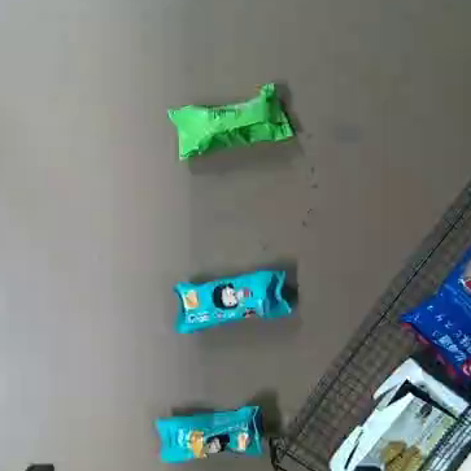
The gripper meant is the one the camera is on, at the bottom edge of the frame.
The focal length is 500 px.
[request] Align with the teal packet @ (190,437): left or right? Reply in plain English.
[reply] The side of the gripper that the teal packet @ (190,437) is on is the left.
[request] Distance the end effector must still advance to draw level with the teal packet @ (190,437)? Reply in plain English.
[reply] Counting only the direction the gripper points, the teal packet @ (190,437) is ahead of the jaw tips by 15.3 inches.
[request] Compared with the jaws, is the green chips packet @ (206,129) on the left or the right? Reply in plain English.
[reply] From the hand's current position, the green chips packet @ (206,129) is to the left.
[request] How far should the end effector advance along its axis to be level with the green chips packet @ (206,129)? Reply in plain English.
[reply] The along-axis distance from the fingertips to the green chips packet @ (206,129) works out to 15.3 inches.
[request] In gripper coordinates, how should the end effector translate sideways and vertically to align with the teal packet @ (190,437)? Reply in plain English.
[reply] In gripper coordinates, pointing the fingers straight at the teal packet @ (190,437) calls for a shift of 1.8 inches left and 6.0 inches down.
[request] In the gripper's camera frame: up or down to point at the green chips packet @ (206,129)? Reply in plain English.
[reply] In the camera picture, the jaws need to travel toward the green chips packet @ (206,129) by going up.
